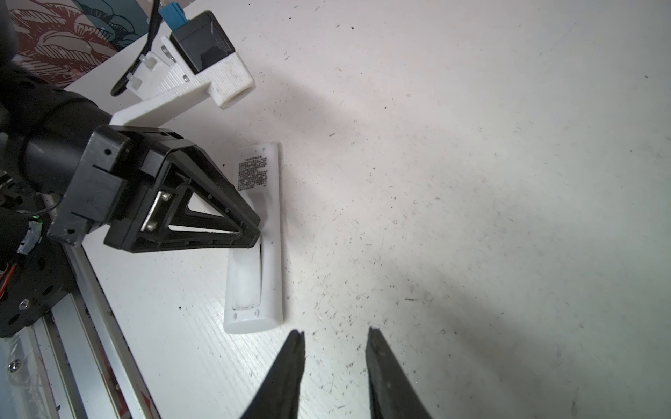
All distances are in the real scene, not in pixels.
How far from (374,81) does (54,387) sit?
17.40 inches

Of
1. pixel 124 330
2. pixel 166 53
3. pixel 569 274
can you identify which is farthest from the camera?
pixel 124 330

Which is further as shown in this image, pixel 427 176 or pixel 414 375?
pixel 427 176

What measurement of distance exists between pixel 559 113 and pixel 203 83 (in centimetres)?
34.5

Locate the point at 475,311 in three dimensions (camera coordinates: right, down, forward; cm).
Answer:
(11.5, 8.2, 19.3)

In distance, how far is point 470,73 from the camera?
293mm

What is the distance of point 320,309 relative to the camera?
209mm

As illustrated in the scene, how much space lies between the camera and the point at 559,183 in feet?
0.74

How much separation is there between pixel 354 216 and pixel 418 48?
24.8cm

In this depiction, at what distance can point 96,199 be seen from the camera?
125 mm

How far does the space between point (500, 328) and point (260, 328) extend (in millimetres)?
195

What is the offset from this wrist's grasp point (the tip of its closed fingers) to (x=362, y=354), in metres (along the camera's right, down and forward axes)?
(0.024, 0.063, 0.097)

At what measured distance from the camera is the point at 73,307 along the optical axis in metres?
0.24

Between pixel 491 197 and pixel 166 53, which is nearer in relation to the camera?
pixel 166 53

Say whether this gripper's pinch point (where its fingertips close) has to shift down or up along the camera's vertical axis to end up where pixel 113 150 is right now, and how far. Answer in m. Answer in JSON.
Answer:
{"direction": "up", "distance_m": 0.077}

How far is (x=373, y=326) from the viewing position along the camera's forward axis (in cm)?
19.8

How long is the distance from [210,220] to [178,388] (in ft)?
0.45

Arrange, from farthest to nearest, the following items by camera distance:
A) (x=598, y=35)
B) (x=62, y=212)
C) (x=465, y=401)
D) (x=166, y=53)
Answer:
1. (x=598, y=35)
2. (x=465, y=401)
3. (x=166, y=53)
4. (x=62, y=212)

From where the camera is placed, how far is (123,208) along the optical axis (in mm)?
139

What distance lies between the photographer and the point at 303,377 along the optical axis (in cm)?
19.0

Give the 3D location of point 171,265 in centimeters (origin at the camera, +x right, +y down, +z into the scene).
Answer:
(-16.9, 5.8, 24.4)

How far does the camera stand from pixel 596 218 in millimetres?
209

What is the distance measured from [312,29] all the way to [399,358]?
42.4 centimetres

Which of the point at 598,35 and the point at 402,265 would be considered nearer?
the point at 402,265

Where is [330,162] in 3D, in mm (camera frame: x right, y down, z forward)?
(-5, -46, 268)

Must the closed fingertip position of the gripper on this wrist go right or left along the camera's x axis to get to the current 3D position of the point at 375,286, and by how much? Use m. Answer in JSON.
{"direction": "right", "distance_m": 0.038}

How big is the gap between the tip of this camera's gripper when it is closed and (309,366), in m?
0.12
